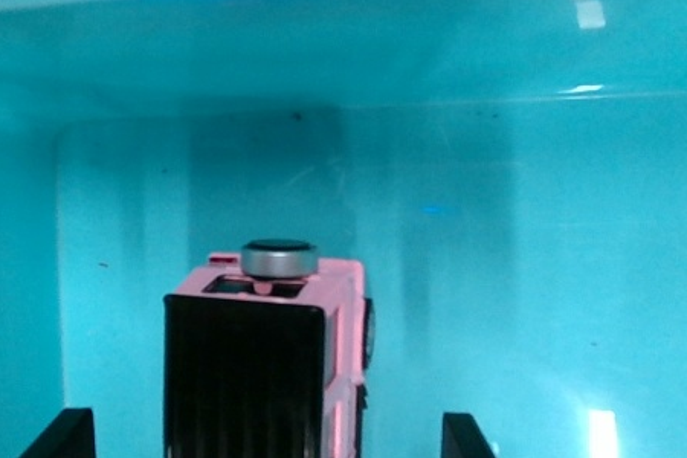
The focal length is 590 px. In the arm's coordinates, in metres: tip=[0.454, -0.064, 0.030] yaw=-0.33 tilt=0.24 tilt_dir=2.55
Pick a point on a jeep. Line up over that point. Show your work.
Jeep: pixel (263, 438)
Going straight down, the gripper lands at: (273, 425)
Gap right in the picture ≈ 0.003 m
Gap up in the picture ≈ 0.004 m
Picture right, in the arm's axes = (cos(yaw), sin(yaw)) = (cos(-0.33), sin(-0.33)) = (0.946, -0.324)
Picture up, in the arm's axes = (-sin(yaw), cos(yaw)) = (0.324, 0.946)
Move = gap right × picture right + gap up × picture up = 0.003 × (0.946, -0.324) + 0.004 × (0.324, 0.946) = (0.004, 0.003) m
Target = tip + move = (0.454, -0.064) + (0.004, 0.003) = (0.458, -0.061) m
Length of the move = √(0.004² + 0.003²) = 0.005 m
Lined up to begin with (within 0.02 m)? 0.005 < 0.02, so yes
